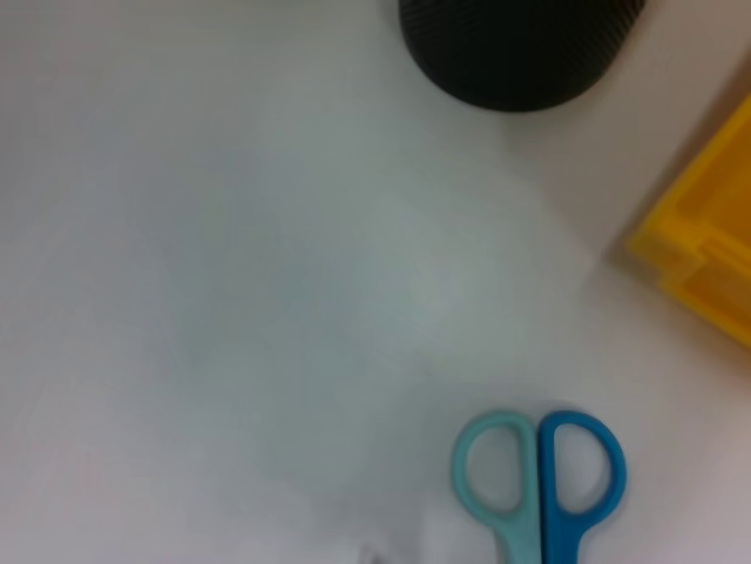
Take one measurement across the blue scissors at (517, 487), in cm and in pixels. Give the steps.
Actual size ~ 5.1 cm
Edges: (453, 487), (624, 487)
Size in the image = 624 - 453 = 171 px
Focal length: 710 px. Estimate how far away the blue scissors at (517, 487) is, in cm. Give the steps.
Depth = focal length * actual size / size in the image = 710 * 5.1 / 171 = 21.2 cm
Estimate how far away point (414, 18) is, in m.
0.23
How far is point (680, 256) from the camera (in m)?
0.18
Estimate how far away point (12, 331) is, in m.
0.23
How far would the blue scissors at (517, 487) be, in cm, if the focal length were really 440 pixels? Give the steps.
Depth = focal length * actual size / size in the image = 440 * 5.1 / 171 = 13.1 cm
